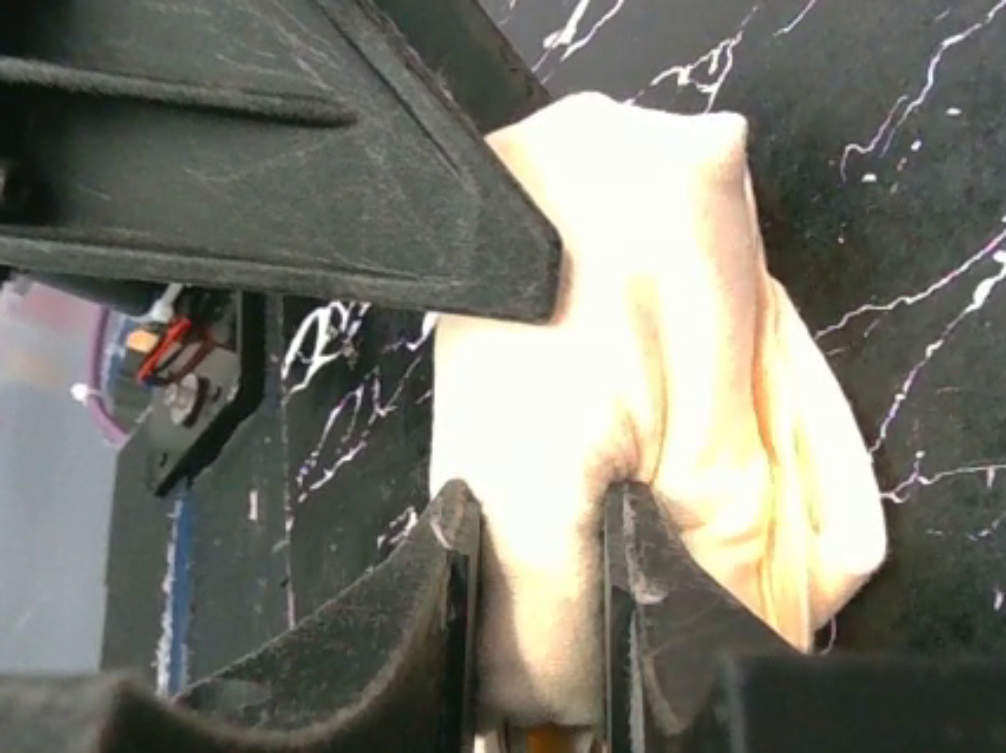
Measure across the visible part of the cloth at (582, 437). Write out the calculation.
Actual size ≈ 6.3 cm
Opposite edges: (430, 463), (842, 394)
Apparent size = √((842 − 430)² + (463 − 394)²) = 418 px
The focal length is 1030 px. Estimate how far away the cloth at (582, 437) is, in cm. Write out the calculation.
Distance from the camera = focal length × actual size / apparent size = 1030 × 6.3 / 418 = 15.5 cm
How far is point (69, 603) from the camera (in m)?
0.412
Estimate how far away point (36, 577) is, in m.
0.463
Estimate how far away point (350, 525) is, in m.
0.264
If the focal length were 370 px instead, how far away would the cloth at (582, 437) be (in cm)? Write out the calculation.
Distance from the camera = focal length × actual size / apparent size = 370 × 6.3 / 418 = 5.6 cm
